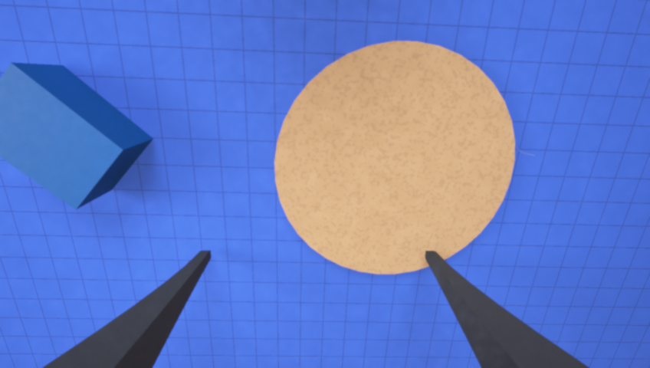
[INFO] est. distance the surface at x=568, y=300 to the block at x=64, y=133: 21.7 centimetres
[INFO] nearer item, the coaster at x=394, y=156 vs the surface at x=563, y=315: the coaster at x=394, y=156
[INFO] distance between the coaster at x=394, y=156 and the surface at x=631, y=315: 14.8 centimetres
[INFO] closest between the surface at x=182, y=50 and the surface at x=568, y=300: the surface at x=182, y=50
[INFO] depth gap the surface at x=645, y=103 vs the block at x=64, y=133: 2.2 centimetres
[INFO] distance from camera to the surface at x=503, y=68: 11.5 centimetres
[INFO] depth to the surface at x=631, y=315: 15.3 centimetres
